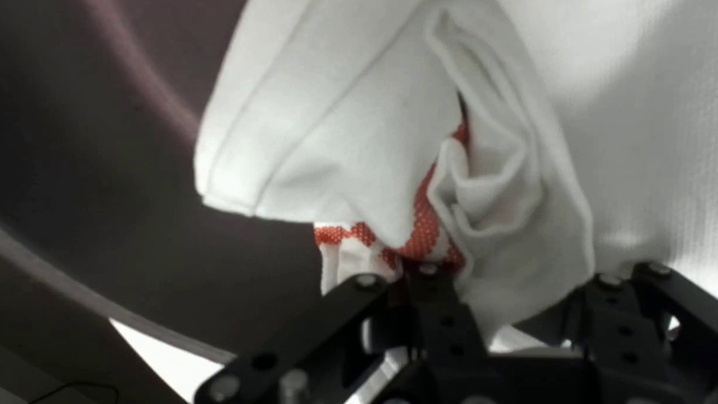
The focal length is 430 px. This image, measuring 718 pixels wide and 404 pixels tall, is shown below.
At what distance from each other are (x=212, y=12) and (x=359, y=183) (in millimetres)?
72

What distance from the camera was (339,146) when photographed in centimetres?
12.8

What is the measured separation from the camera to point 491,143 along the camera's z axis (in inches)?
4.91

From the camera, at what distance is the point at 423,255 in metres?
0.13

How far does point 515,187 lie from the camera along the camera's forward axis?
12.6 centimetres

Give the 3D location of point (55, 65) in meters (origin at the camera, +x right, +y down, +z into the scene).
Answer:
(-0.093, -0.042, 0.134)

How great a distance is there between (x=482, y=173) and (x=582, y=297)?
4.3cm

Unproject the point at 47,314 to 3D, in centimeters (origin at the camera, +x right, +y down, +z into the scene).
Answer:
(-106.4, 38.5, 149.1)

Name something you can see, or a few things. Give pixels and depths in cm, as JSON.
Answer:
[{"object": "dark pan", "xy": [50, 154], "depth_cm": 13.4}, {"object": "white towel", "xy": [363, 130], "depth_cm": 12.7}]

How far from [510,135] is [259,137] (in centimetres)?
7.3

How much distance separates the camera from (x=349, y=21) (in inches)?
4.77

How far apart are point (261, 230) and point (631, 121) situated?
0.432ft

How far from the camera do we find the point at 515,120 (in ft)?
0.40

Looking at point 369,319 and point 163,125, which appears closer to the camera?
point 369,319

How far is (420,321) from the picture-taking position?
3.86 inches

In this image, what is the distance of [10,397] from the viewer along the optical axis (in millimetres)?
1566

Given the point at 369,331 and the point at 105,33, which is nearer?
the point at 369,331
